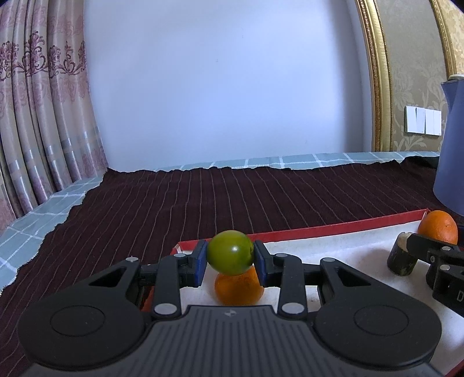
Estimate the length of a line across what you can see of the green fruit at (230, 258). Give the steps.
Actual size ≈ 3.0 cm
Edges: (230, 230), (230, 275)
Size in the image = 275 - 230 = 45 px
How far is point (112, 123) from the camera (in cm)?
92.3
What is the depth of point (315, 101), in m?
0.681
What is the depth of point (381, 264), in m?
0.181
